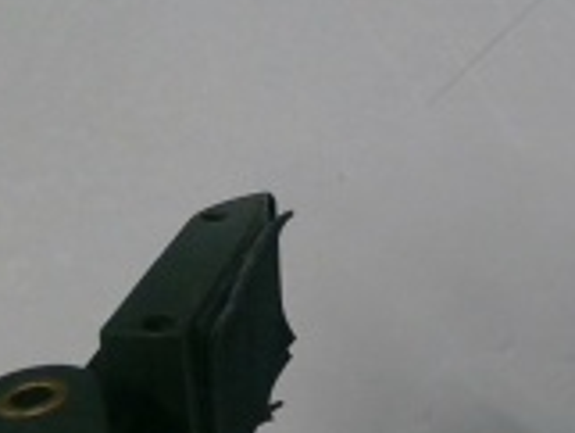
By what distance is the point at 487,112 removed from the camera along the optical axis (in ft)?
0.583

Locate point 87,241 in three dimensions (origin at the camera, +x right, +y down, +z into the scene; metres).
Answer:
(-0.043, 0.006, 0.182)

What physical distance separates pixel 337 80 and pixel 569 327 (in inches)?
3.52

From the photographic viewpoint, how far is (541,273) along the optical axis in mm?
147

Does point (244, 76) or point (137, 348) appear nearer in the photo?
point (137, 348)

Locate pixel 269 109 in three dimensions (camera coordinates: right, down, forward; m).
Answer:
(-0.004, -0.026, 0.196)

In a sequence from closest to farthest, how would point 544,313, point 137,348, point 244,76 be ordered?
1. point 137,348
2. point 544,313
3. point 244,76

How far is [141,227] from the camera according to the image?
0.181 metres

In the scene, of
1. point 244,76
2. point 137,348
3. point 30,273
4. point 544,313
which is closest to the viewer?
point 137,348

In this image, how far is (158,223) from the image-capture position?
0.180 m

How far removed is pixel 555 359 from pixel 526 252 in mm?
25

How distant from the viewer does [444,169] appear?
0.557 ft

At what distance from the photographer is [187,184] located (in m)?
0.186

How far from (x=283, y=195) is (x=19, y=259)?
0.060 meters

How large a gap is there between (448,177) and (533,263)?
29 millimetres

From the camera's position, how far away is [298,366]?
0.486 ft

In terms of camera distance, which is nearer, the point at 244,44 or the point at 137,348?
the point at 137,348

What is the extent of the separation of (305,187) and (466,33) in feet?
0.204

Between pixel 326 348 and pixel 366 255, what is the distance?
0.022m

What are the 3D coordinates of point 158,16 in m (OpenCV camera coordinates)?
(-0.036, -0.057, 0.233)

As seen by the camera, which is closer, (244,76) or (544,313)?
(544,313)

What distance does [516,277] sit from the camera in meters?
0.148

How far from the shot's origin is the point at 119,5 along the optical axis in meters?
0.241
